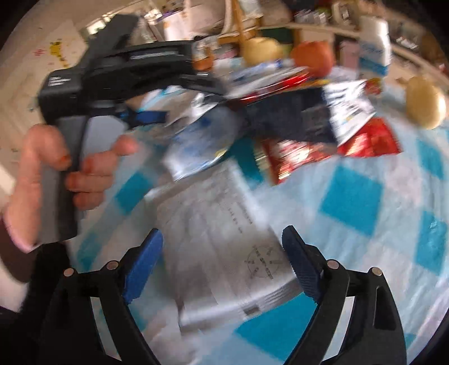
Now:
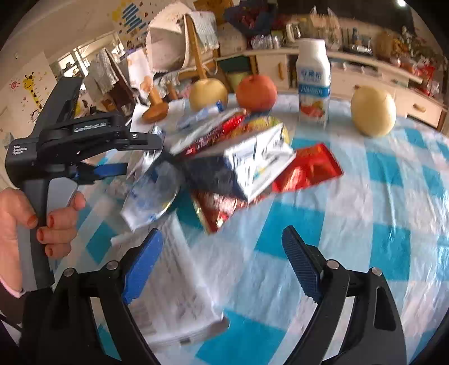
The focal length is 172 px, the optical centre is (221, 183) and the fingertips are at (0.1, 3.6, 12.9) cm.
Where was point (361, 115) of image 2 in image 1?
[415, 103]
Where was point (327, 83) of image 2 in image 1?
[386, 62]
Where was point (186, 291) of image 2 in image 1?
[259, 244]
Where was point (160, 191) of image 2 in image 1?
[213, 138]
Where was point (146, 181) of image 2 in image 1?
[196, 127]
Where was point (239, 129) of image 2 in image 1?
[307, 84]
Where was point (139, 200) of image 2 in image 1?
[186, 147]
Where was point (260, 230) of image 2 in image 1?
[324, 192]
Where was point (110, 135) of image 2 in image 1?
[181, 64]
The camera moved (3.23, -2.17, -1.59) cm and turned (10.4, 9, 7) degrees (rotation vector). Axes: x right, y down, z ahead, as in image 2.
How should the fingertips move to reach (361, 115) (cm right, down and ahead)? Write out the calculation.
In image 1: (415, 103)
Lens distortion: too large to triangulate
Estimated depth ~ 17.2 cm
Right of the camera ~ 20.2 cm
Down from the camera ~ -9.8 cm
From the fingertips = (right, down, depth) - fingertips = (20.2, -9.8, 17.2) - (0.1, 3.6, 12.9) = (20.1, -13.4, 4.3) cm
Would closing now pinch that exact spot? no
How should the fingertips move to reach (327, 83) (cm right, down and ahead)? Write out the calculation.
In image 1: (386, 62)
Lens distortion: too large to triangulate
Estimated depth ~ 17.2 cm
Right of the camera ~ 14.3 cm
Down from the camera ~ -13.6 cm
From the fingertips = (right, down, depth) - fingertips = (14.3, -13.6, 17.2) - (0.1, 3.6, 12.9) = (14.2, -17.2, 4.3) cm
Would closing now pinch that exact spot? no
